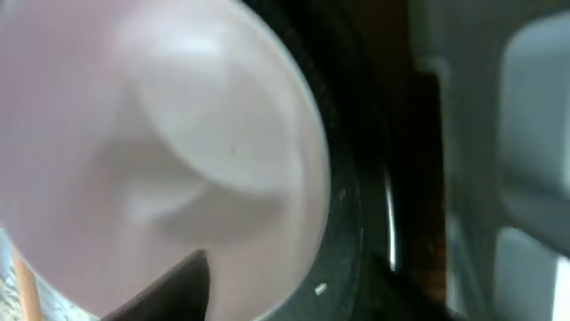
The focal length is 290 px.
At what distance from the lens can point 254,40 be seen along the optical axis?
0.118 m

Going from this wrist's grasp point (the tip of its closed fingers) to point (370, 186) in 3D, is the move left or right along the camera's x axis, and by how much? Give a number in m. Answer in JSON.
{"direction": "right", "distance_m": 0.037}

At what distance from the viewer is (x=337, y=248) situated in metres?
0.135

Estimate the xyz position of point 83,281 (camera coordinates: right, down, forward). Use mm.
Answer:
(-103, 63, 148)

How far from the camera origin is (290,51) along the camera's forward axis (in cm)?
11.6

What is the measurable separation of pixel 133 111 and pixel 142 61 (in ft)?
0.078

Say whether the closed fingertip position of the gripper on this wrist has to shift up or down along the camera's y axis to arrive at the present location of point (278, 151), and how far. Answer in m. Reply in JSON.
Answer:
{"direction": "up", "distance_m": 0.038}

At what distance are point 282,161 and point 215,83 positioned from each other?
4.5cm

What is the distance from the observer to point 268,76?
120 mm

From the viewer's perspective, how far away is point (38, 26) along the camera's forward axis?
12.8 cm

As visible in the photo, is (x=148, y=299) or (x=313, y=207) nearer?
(x=148, y=299)

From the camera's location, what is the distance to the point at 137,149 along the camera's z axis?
5.55 inches

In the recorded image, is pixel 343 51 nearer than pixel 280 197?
Yes

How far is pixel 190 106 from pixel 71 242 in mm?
98

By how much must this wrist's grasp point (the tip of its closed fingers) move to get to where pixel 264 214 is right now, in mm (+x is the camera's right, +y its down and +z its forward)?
(-9, -9, 42)

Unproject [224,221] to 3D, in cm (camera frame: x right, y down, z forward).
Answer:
(-2.8, 3.1, 14.2)

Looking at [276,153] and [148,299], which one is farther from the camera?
[276,153]

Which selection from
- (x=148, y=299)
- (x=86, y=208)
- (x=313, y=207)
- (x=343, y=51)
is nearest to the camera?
(x=148, y=299)

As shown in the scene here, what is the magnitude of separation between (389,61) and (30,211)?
18.2cm

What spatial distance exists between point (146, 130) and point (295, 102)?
73 mm

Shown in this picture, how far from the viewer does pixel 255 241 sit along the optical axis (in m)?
0.140

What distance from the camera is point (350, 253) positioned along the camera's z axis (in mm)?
134

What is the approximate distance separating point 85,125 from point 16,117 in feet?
0.103

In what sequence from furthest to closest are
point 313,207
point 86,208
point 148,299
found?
1. point 86,208
2. point 313,207
3. point 148,299

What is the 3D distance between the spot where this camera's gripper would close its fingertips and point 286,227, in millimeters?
40

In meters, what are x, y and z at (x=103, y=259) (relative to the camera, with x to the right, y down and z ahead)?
(-0.095, 0.053, 0.152)

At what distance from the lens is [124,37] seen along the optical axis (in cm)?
12.7
